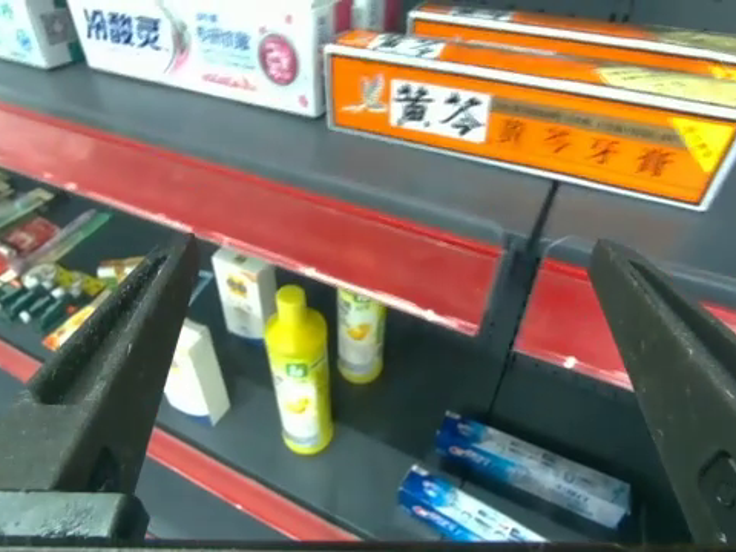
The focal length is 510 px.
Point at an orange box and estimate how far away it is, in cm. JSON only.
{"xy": [724, 55], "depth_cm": 24.7}
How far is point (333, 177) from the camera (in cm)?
24.6
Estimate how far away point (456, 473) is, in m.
0.57
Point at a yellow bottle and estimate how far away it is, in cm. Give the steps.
Pixel: (295, 327)
Endpoints: (272, 371), (329, 367)
Size in pixels = sqrt((329 - 272)**2 + (371 - 367)**2) = 57 px
True size ~ 5.5 cm
Distance = focal length * true size / size in pixels = 510 * 5.5 / 57 = 49.2 cm
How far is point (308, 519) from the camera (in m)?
0.54
